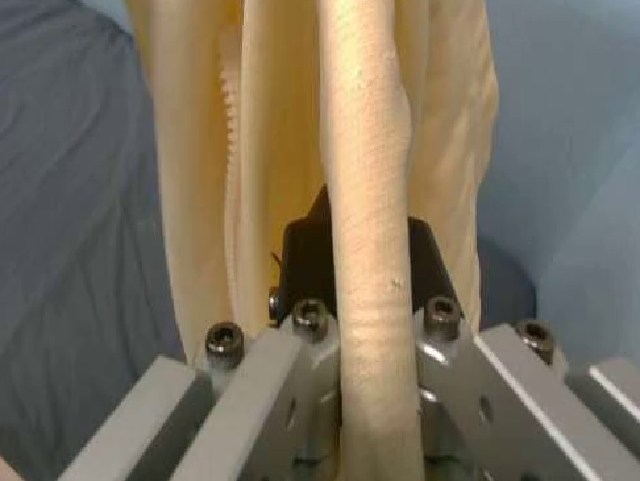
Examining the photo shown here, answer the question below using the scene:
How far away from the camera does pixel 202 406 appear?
0.260 feet

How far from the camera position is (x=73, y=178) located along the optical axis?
680mm

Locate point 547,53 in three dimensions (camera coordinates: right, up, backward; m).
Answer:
(0.302, 0.187, -0.568)

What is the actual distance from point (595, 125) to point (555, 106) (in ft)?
0.179

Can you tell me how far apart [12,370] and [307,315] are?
0.664 metres

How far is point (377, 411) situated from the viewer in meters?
0.089

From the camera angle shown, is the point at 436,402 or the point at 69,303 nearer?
the point at 436,402

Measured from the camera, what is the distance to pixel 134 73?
31.44 inches

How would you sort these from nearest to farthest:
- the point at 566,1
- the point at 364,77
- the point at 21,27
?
the point at 364,77, the point at 566,1, the point at 21,27

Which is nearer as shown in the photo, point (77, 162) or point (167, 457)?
point (167, 457)

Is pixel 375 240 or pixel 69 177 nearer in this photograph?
pixel 375 240

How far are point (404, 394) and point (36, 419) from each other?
64.5 cm

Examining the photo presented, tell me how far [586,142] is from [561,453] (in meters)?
0.648

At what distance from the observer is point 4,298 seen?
60.8cm

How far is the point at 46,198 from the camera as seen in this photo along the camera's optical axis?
2.174ft

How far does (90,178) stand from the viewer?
68.1 centimetres

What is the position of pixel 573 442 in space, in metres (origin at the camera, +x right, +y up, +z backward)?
(0.037, -0.022, -0.064)

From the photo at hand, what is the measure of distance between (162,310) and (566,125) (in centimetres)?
60.2

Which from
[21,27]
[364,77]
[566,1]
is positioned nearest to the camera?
[364,77]

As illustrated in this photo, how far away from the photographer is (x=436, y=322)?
0.094 meters

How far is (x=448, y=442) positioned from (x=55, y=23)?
100.7 centimetres

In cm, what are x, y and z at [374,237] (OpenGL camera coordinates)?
(1.2, 0.1, -9.5)

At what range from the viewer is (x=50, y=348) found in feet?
1.918
